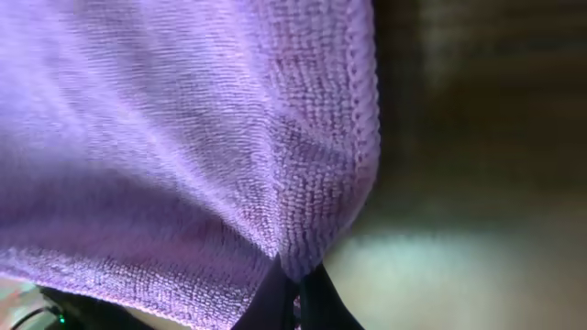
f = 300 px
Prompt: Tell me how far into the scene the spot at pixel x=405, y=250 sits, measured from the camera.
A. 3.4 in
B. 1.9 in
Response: A

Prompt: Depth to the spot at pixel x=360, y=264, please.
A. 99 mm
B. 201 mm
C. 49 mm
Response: A

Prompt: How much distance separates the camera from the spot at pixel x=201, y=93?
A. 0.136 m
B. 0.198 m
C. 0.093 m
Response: C

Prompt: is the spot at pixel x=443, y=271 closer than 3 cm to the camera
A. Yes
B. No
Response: B

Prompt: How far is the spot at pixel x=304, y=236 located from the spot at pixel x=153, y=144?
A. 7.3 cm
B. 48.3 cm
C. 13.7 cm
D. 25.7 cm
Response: A

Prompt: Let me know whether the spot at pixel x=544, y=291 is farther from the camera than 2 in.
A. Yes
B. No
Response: A

